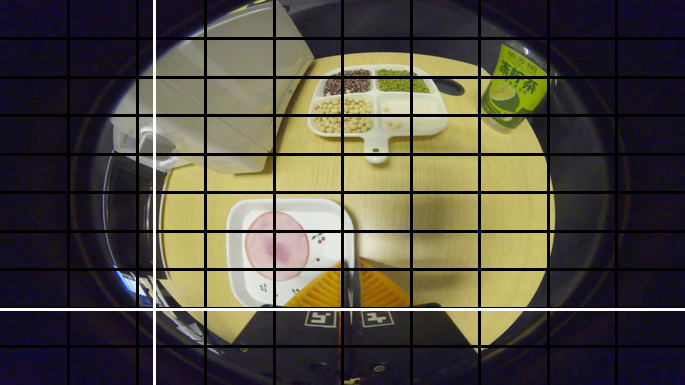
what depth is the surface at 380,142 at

The camera is 144 mm from the surface at 380,142.

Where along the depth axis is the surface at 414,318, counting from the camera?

Close to 53 mm.

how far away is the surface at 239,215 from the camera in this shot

170 mm from the camera.

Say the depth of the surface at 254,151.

153 mm from the camera.

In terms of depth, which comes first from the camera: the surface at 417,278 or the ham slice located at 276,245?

The surface at 417,278 is closer.

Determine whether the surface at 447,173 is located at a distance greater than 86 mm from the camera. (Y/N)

Y

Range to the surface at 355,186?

It's 159 mm away.

